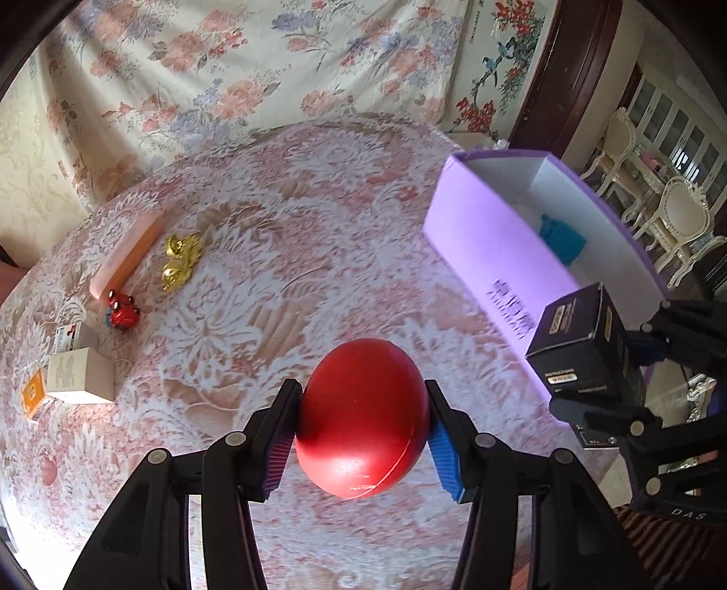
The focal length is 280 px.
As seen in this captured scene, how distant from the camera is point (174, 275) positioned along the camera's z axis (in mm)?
274

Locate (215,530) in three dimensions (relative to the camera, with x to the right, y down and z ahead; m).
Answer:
(-0.031, 0.047, 0.041)

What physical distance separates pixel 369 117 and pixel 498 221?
0.48m

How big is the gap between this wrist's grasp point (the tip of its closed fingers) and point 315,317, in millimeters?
155

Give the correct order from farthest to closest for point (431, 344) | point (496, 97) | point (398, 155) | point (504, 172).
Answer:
point (496, 97), point (398, 155), point (504, 172), point (431, 344)

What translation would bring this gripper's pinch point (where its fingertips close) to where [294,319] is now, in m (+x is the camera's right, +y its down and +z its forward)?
(-0.065, -0.028, 0.143)

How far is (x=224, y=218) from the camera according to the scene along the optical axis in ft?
1.11

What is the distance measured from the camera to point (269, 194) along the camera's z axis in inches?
14.31

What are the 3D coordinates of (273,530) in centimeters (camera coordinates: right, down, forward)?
(-7.4, 18.6, 17.8)

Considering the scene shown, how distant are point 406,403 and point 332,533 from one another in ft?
0.61

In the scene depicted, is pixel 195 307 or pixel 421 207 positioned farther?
pixel 421 207

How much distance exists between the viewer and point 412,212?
36.1 cm

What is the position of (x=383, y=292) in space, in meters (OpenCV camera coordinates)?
(0.026, -0.022, 0.296)

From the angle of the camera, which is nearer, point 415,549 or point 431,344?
point 415,549

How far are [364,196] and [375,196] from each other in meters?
0.02

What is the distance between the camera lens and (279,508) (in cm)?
18.9

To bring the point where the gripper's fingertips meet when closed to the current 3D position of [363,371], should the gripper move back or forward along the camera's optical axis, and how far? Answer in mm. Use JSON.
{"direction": "back", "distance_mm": 35}

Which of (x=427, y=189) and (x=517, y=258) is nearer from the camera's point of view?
(x=517, y=258)

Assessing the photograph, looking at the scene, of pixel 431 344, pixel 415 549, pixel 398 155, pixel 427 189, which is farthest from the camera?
pixel 398 155

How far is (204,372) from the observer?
23.9cm

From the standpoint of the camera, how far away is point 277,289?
11.37 inches

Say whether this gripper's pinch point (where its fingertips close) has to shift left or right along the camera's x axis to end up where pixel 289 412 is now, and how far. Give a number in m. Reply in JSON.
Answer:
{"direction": "left", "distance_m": 0.025}

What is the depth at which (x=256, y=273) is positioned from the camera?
0.30 metres

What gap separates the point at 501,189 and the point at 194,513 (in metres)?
0.54

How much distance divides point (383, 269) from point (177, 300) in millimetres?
241

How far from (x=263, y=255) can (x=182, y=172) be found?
1.008 feet

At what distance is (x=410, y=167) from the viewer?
421 mm
